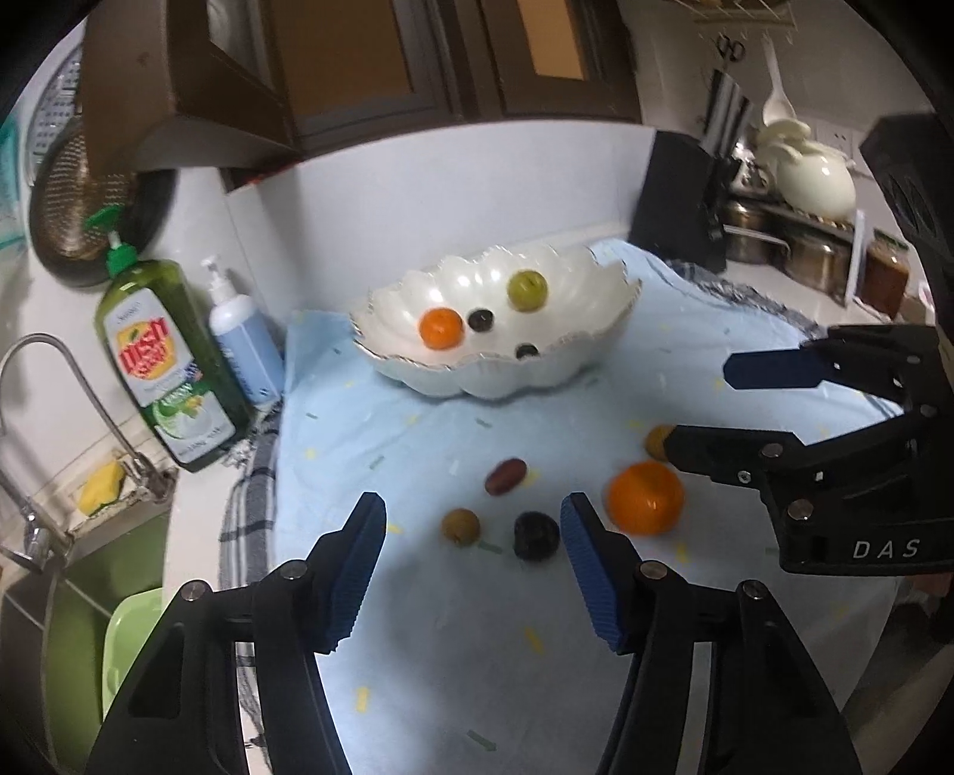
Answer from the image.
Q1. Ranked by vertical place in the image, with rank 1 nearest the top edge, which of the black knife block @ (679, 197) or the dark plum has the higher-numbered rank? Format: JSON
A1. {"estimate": "the dark plum"}

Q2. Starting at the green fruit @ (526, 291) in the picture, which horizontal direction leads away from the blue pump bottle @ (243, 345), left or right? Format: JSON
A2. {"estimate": "right"}

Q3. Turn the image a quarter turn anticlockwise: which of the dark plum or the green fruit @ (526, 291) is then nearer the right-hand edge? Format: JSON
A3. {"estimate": "the dark plum"}

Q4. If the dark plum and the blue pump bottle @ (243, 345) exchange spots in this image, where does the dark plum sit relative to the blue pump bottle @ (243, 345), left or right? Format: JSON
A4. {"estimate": "left"}

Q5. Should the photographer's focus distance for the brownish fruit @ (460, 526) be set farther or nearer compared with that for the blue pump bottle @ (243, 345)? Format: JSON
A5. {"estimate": "nearer"}

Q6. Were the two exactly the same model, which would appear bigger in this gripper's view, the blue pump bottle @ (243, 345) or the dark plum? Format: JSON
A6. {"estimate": "the dark plum"}

